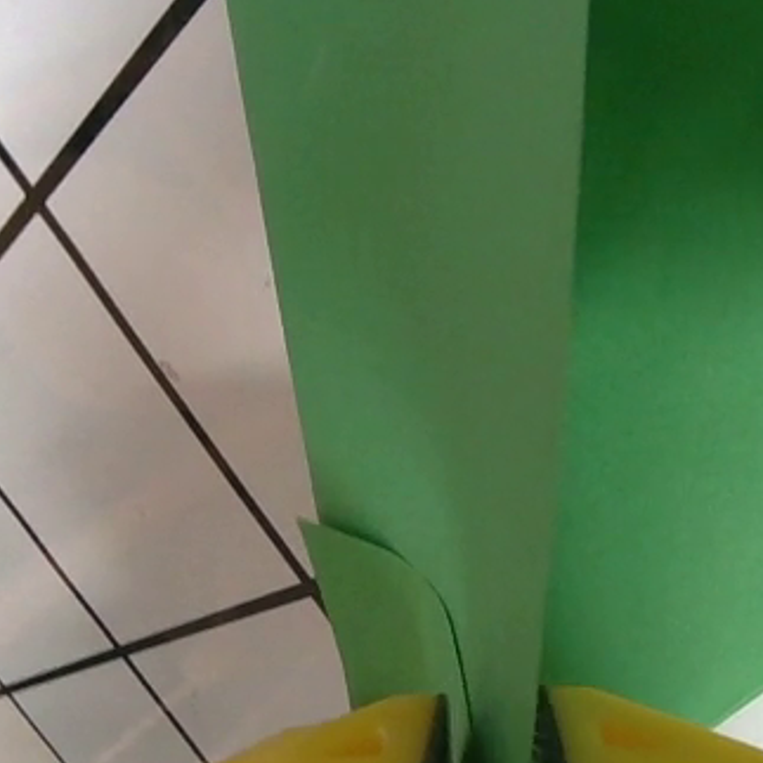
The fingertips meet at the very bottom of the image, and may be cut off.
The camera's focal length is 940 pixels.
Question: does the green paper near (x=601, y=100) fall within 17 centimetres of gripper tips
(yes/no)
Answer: Yes.

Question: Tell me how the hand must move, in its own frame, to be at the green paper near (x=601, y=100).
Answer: Right by 1.3 centimetres, up by 5.4 centimetres and forward by 4.5 centimetres.

